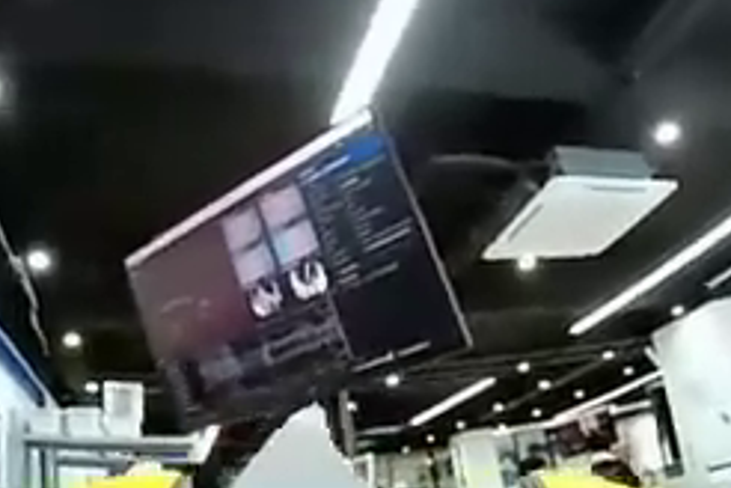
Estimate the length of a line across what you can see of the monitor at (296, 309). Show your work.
True size ≈ 35.2 cm
Edges: (245, 182), (330, 391)
Size in the image = √((330 - 245)² + (391 - 182)²) = 226 px
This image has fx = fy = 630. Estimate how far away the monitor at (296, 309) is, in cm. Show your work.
Distance = focal length × true size / size in the image = 630 × 35.2 / 226 = 98.1 cm
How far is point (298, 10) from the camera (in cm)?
251.8
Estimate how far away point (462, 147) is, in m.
3.436
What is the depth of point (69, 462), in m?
5.247
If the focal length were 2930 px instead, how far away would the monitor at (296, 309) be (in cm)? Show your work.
Distance = focal length × true size / size in the image = 2930 × 35.2 / 226 = 456.4 cm
